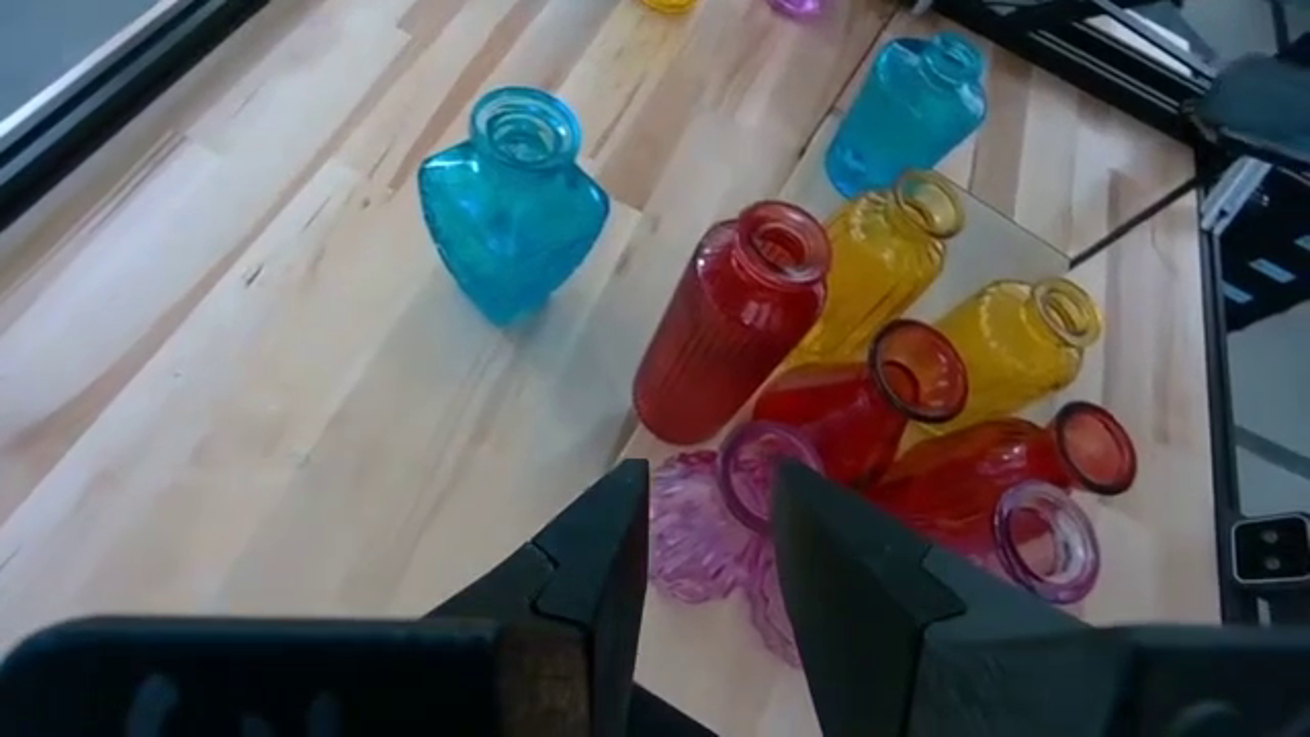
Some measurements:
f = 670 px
Dragging a cursor across the photo from the right edge to the left edge, which would it pass first, the red vase at x=744, y=310 or the ribbed yellow vase at x=1020, y=328?
the ribbed yellow vase

Compared with the left side of the image, does the right side show more or less of the ribbed yellow vase at x=1020, y=328?
more

